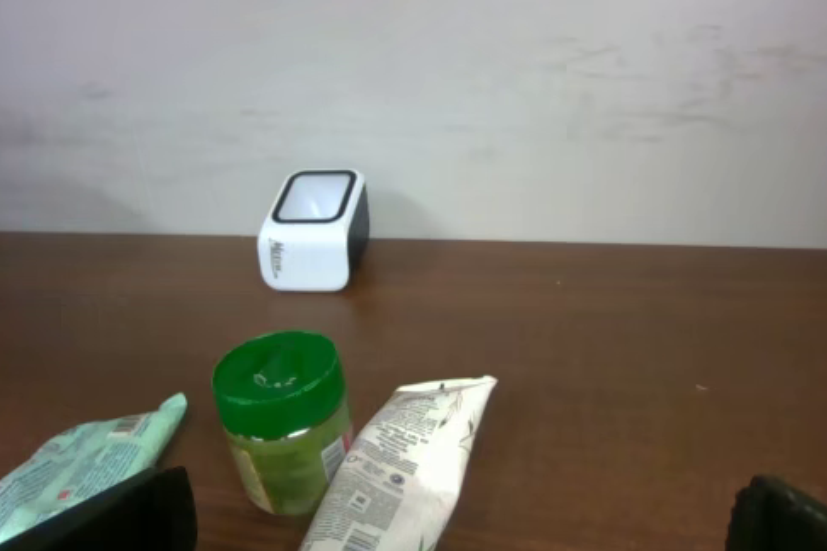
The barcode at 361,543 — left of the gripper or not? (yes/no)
Yes
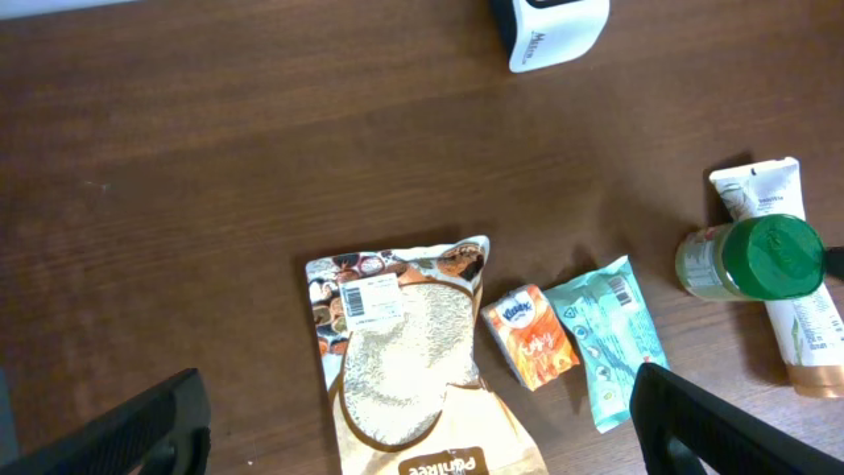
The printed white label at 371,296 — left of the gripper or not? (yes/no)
Yes
